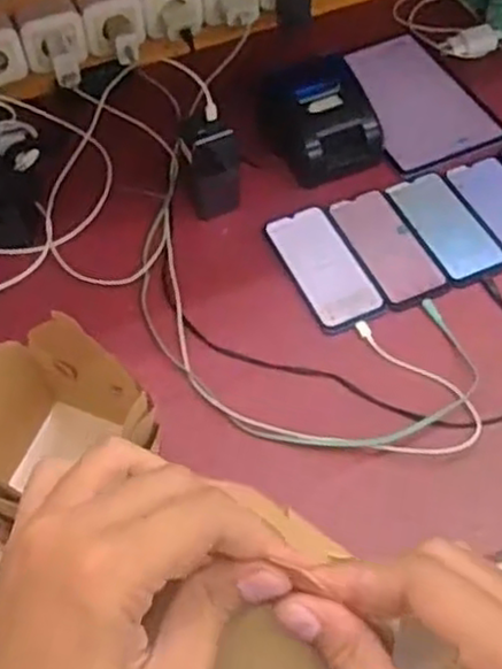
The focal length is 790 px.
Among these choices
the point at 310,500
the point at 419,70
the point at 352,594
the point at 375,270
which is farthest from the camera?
the point at 419,70

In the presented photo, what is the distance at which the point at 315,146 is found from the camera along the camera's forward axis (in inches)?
37.78

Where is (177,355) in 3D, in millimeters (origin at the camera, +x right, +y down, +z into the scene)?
(-80, 21, 853)

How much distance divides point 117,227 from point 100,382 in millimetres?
410

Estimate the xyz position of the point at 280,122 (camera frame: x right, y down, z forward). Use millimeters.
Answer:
(37, -265, 963)

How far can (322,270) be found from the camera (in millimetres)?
902

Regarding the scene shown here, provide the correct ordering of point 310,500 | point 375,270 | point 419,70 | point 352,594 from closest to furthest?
point 352,594 → point 310,500 → point 375,270 → point 419,70

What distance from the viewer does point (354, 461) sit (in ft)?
2.63

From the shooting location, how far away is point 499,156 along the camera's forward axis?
989mm

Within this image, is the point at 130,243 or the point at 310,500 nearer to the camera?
the point at 310,500

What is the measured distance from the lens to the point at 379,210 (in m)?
0.95

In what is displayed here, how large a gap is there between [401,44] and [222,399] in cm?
63.1

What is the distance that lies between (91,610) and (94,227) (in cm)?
77.8

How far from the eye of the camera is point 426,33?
1.14 m

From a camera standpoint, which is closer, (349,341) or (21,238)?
(349,341)

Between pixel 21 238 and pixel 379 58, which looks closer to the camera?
pixel 21 238

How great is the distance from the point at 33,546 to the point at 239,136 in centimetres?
77.8

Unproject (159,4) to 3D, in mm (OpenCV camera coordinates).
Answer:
(-124, -445, 1015)

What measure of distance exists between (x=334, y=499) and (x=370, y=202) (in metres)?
0.36

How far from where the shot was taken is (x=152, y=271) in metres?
0.92

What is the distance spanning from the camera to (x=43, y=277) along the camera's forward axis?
0.92m

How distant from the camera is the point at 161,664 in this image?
0.26m

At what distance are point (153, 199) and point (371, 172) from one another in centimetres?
27.7
